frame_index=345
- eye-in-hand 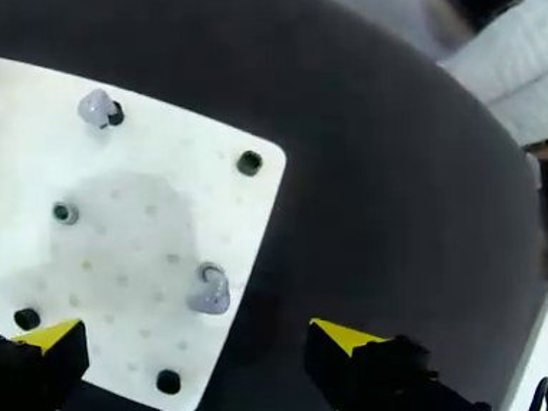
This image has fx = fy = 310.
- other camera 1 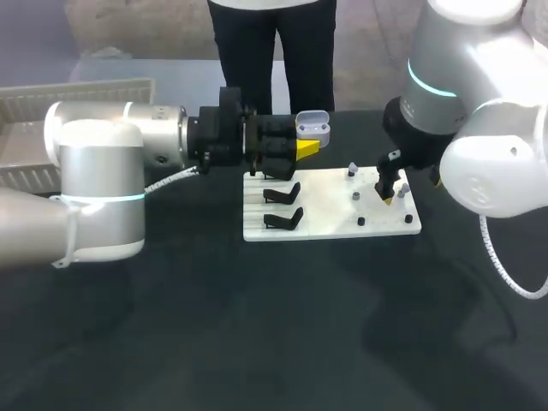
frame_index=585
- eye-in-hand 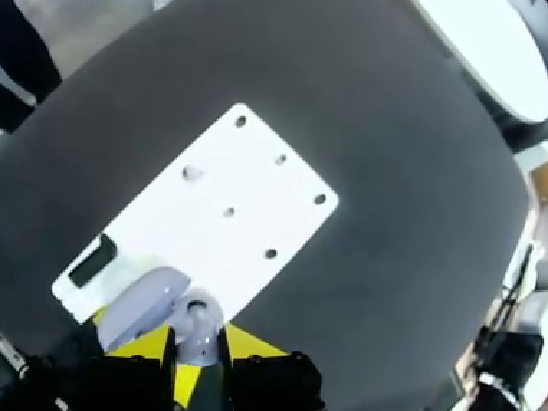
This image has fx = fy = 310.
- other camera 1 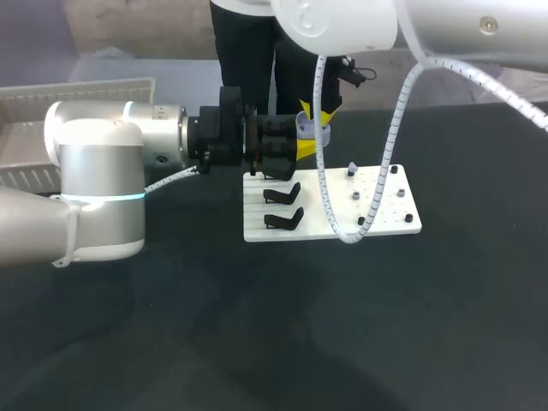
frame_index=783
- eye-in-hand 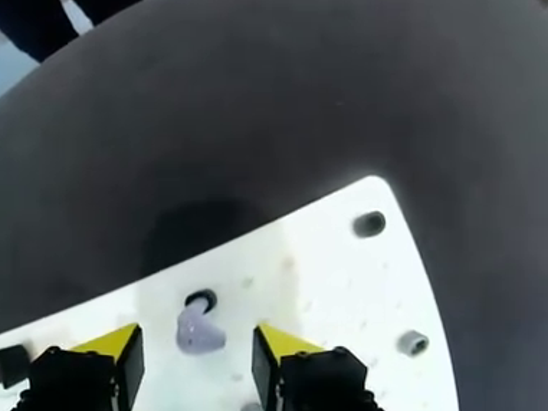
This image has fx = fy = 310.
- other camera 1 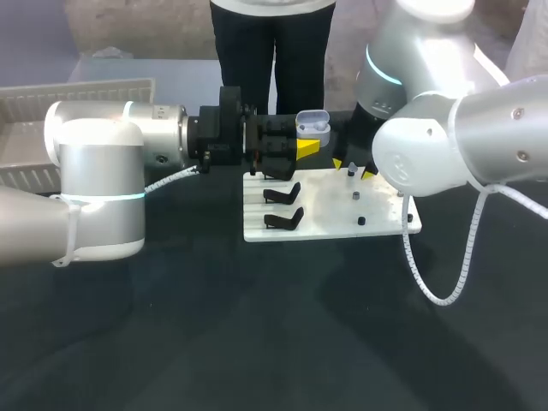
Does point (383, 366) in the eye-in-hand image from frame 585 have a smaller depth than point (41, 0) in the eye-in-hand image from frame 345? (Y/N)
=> N
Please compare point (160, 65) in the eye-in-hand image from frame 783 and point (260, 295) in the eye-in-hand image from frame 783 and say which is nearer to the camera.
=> Point (260, 295) in the eye-in-hand image from frame 783
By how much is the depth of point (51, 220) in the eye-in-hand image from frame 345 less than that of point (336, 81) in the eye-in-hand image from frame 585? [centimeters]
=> 24.3 centimetres
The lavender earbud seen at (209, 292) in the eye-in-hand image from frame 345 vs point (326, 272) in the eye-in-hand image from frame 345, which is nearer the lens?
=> The lavender earbud seen at (209, 292) in the eye-in-hand image from frame 345
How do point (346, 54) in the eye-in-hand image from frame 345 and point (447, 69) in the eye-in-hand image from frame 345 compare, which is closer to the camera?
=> Point (346, 54) in the eye-in-hand image from frame 345
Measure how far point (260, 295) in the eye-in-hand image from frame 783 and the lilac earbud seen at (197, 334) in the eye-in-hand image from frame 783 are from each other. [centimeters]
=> 3.3 centimetres
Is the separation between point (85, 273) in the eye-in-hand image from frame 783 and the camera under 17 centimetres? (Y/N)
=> Y
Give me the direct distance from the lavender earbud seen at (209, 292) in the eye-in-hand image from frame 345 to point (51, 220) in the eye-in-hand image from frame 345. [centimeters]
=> 9.2 centimetres
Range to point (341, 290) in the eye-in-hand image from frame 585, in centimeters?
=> 32.8 centimetres
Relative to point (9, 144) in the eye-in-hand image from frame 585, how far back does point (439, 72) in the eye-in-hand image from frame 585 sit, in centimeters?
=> 15.2 centimetres
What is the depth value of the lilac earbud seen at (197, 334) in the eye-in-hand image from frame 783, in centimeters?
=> 12.1 centimetres
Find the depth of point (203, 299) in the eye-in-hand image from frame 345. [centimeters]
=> 11.3 centimetres
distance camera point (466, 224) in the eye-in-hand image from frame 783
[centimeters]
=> 13.7 centimetres
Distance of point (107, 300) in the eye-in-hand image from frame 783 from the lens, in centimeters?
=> 12.4 centimetres
